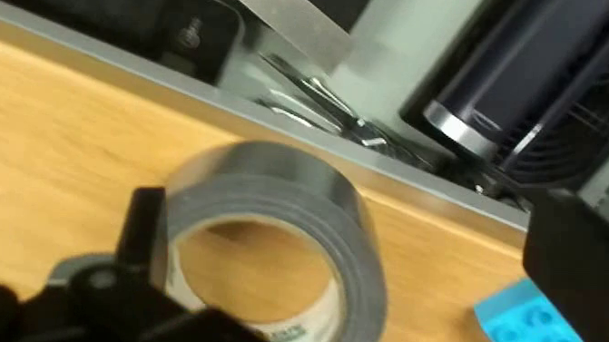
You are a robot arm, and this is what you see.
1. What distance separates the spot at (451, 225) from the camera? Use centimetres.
Its depth is about 30.3 cm.
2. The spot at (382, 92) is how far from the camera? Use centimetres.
Looks like 44.3 cm.
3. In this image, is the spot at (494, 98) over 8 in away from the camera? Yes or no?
yes
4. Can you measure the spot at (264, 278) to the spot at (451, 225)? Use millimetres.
They're about 90 mm apart.
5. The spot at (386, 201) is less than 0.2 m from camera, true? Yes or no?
no
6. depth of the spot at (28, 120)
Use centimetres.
29.0 cm or so.
